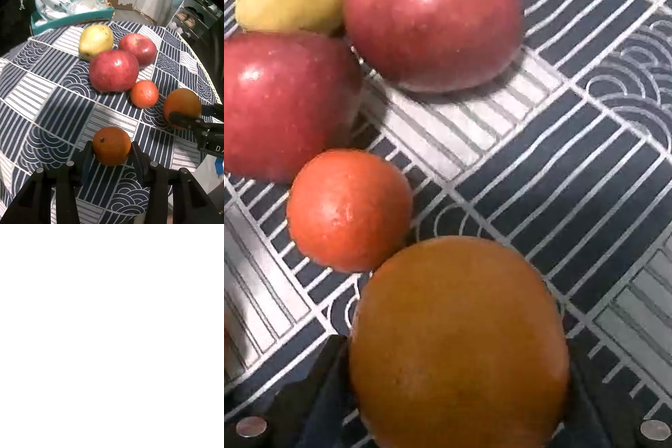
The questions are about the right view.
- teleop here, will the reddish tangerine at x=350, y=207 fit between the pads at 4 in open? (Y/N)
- Y
